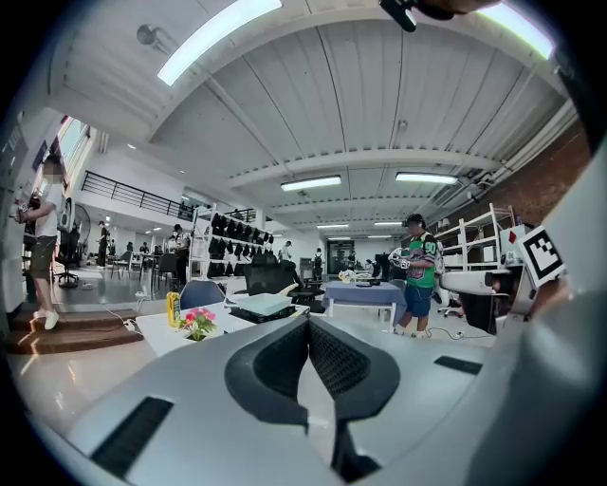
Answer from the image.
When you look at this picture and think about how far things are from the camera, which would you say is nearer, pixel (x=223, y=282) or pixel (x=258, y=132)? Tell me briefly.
Pixel (x=258, y=132) is in front.

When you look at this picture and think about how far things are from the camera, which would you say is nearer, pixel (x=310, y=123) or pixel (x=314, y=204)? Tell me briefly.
Pixel (x=310, y=123) is in front.

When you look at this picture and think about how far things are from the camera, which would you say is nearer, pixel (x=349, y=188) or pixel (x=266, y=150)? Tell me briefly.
Pixel (x=266, y=150) is in front.

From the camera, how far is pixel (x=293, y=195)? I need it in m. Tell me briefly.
Maybe 3.80 m.

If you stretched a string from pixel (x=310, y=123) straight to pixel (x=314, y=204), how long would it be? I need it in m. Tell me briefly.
Straight line: 2.62 m.

